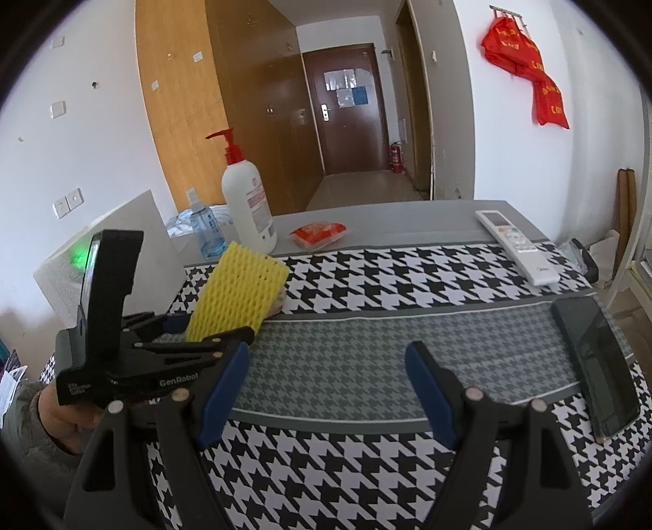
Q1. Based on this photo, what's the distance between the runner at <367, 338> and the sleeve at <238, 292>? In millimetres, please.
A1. 131

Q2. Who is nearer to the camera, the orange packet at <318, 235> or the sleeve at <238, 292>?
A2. sleeve

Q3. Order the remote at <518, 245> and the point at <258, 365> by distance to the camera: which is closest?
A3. point at <258, 365>

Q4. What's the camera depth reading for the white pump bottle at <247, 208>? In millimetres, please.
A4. 320

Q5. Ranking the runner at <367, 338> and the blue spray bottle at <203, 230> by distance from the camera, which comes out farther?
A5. blue spray bottle

